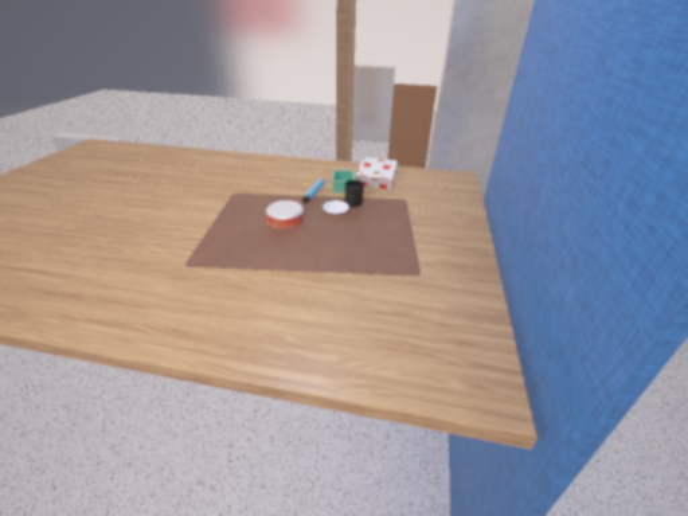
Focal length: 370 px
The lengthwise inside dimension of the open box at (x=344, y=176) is 6.5 cm.
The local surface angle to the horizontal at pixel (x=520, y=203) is 90 degrees.
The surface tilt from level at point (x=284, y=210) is 2 degrees.
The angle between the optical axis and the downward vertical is 55 degrees.
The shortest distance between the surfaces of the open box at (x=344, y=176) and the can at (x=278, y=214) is 15.2 cm.
